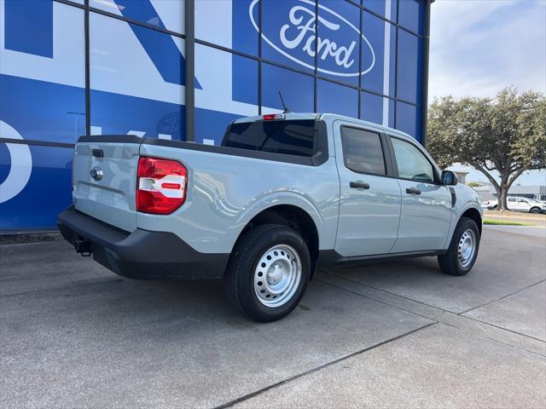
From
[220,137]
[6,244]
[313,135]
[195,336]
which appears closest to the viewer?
[195,336]

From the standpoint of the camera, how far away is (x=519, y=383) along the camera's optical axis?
2.75 metres

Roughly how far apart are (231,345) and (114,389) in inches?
35.4

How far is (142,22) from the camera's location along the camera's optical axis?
309 inches

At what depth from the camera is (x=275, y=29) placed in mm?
9992

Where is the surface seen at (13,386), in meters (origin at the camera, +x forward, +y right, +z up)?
(2.31, -1.48, -1.04)

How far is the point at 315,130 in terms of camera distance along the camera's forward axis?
3871mm

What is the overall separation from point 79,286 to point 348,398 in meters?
3.09

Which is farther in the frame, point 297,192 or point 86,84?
point 86,84

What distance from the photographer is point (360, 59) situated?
39.9ft

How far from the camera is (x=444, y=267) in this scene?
220 inches

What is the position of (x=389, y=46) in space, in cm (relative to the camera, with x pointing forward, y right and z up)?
(1321, 380, 517)

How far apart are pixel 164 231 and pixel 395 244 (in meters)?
2.73

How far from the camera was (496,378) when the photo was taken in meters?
2.79

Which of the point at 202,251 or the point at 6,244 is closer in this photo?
the point at 202,251

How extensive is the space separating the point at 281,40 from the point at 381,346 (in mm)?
8718

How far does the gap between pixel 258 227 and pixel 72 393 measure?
169 centimetres

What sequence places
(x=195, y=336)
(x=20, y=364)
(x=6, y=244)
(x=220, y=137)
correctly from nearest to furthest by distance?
1. (x=20, y=364)
2. (x=195, y=336)
3. (x=6, y=244)
4. (x=220, y=137)

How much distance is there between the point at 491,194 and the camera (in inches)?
2061

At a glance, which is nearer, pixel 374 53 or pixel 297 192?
pixel 297 192

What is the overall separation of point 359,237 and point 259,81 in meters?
6.61

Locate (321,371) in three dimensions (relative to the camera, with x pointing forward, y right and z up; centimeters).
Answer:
(270, 32, -111)

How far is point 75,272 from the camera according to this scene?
4816mm
